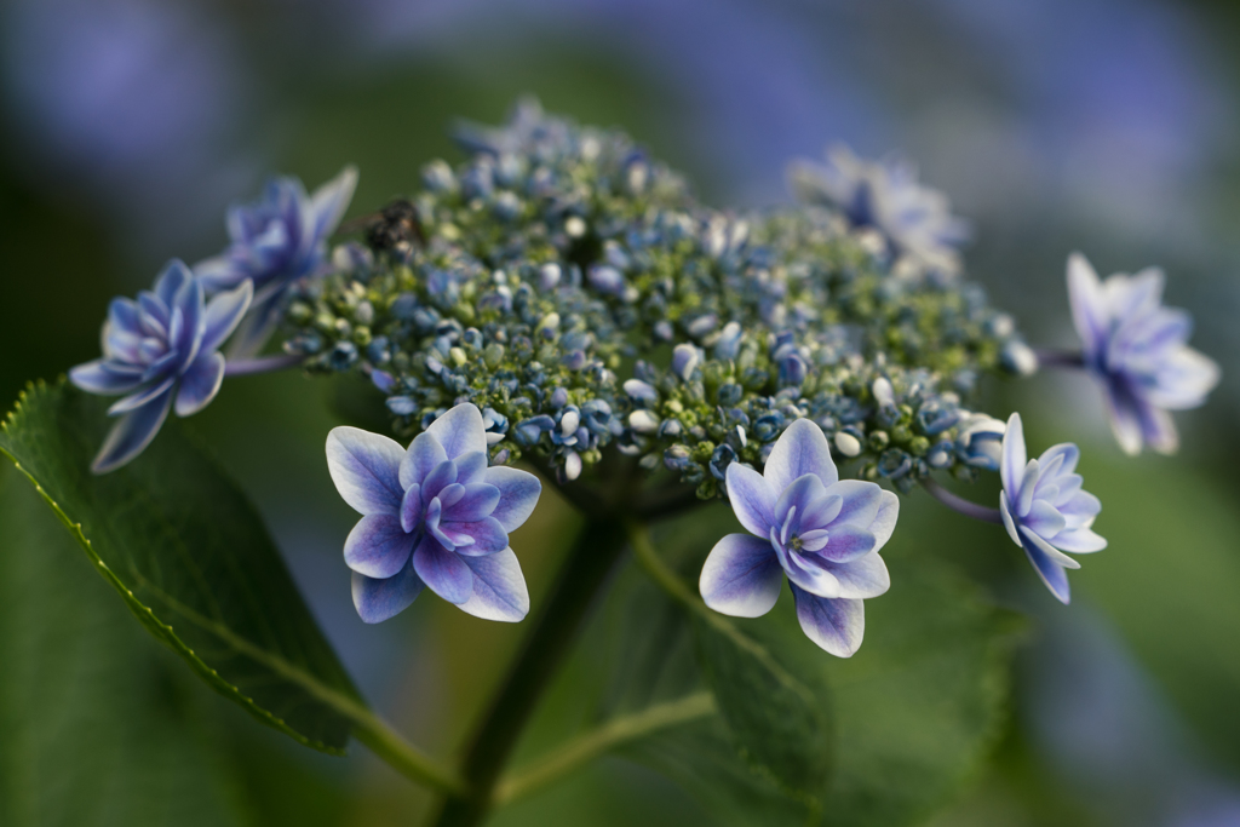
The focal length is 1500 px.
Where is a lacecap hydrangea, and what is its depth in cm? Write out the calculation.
Position in the image: (650, 317)
Endpoints: (297, 287), (1028, 367)
Size in the image = sqrt((1028 - 297)^2 + (367 - 287)^2) = 735 px
Physical size: about 10.5 cm
Depth = focal length * physical size / size in the image = 1500 * 10.5 / 735 = 21.4 cm
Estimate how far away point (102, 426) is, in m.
0.215
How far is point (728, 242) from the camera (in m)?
0.224
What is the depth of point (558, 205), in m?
0.226
